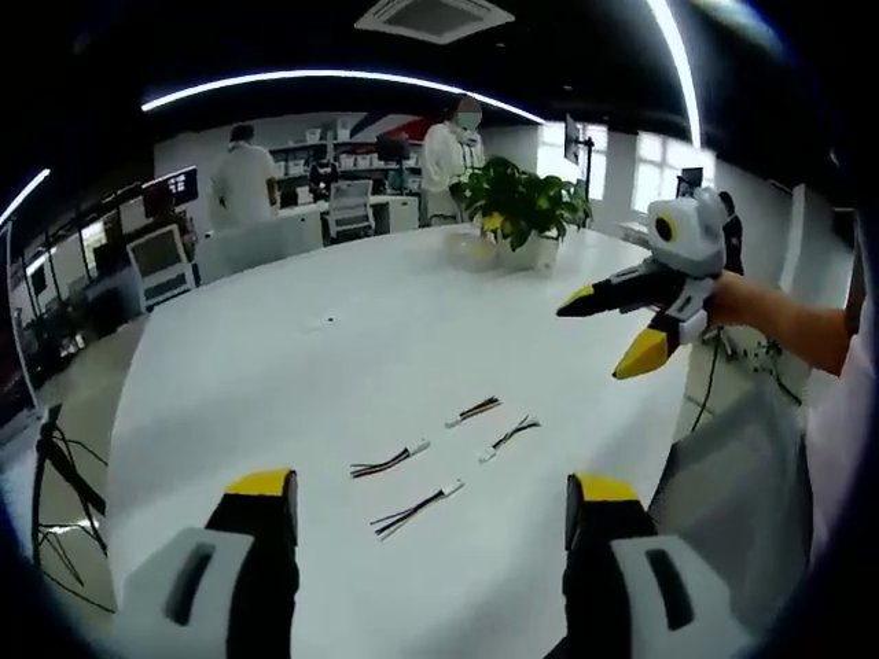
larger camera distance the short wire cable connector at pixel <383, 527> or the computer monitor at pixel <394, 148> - the computer monitor
